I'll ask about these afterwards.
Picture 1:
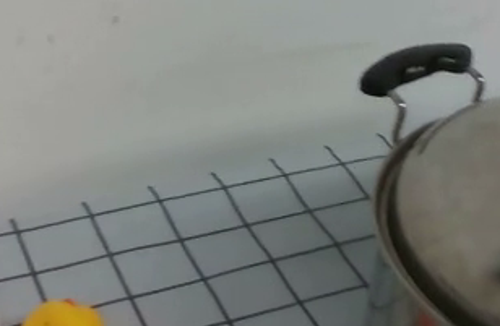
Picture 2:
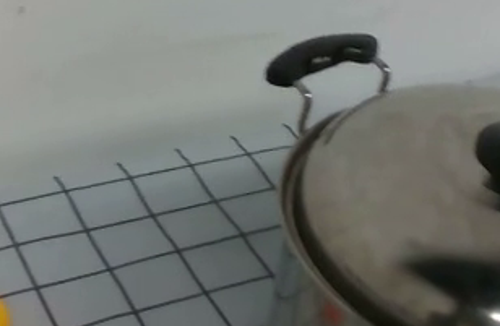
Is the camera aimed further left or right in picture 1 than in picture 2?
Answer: left
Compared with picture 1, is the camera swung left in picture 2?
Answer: no
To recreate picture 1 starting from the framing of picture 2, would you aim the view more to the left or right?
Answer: left
